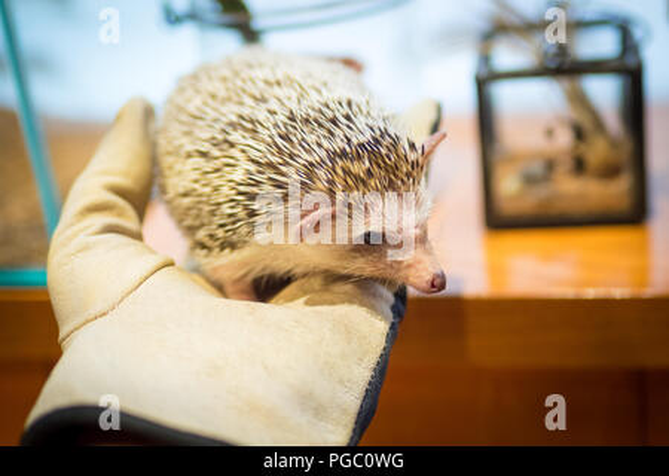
The hedgehog at (302, 159) — depth? [cm] A rough figure will do. Number only.
44
Of pixel (223, 183) and the beige leather glove at (196, 329), which has the smaller depth?
beige leather glove at (196, 329)
Range to pixel (103, 317)? [cm] A rough figure will do. Number only.
41
Taking depth into account, what's the distance between the beige leather glove at (196, 329) and the hedgehog at (302, 159)? [cm] A rough figure will do. Number only.
10
Where along the depth axis is pixel (143, 319), counting from the camera? [cm] A rough figure will do. Number only.
41
Tell me if pixel (287, 344) is nearer to the camera than 54cm.
yes
Compute the norm of the vector from pixel (143, 319) to pixel (223, 183). [cm] A rough figure will do. Number only.
9
